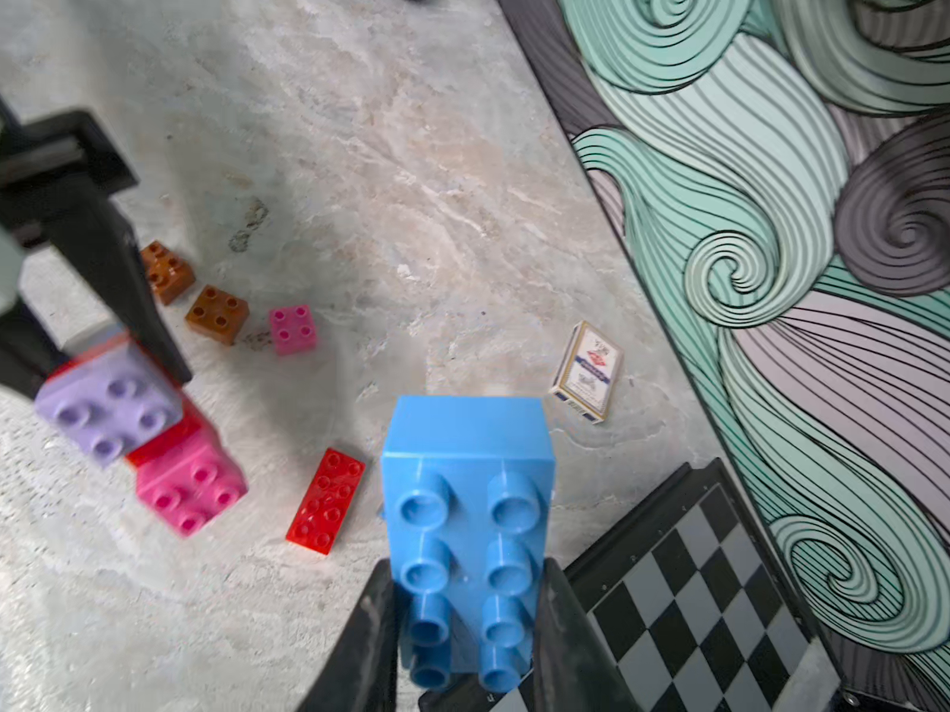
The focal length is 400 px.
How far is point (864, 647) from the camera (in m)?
0.460
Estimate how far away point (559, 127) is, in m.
0.571
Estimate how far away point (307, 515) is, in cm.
29.2
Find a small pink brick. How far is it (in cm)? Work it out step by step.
Location: (292, 330)
Opposite edges: (288, 307), (297, 352)
Apparent size = √((297 − 288)² + (352 − 307)²) = 46 px
Real size ≈ 3.6 cm
Depth = focal length × real size ÷ apparent size = 400 × 3.6 ÷ 46 = 31.3 cm
